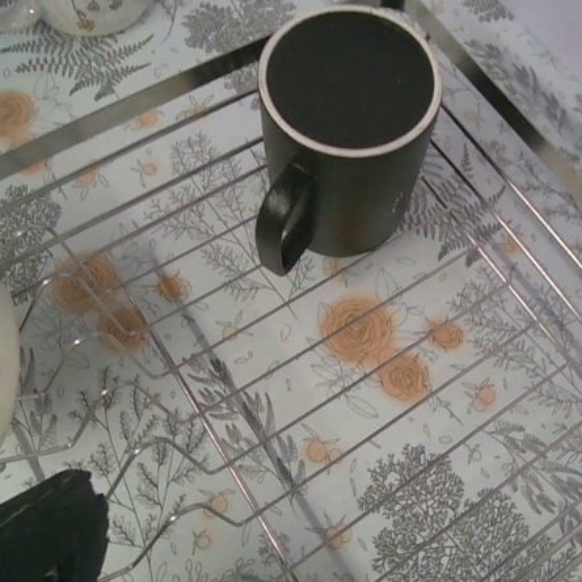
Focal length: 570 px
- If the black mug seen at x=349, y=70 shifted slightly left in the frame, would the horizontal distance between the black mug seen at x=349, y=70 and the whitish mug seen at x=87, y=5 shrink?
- yes
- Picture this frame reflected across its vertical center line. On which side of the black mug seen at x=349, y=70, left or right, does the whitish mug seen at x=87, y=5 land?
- right
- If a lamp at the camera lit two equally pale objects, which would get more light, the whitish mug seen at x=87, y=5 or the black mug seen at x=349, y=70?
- the black mug
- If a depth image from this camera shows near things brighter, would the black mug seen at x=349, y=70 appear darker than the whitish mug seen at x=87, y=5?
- no
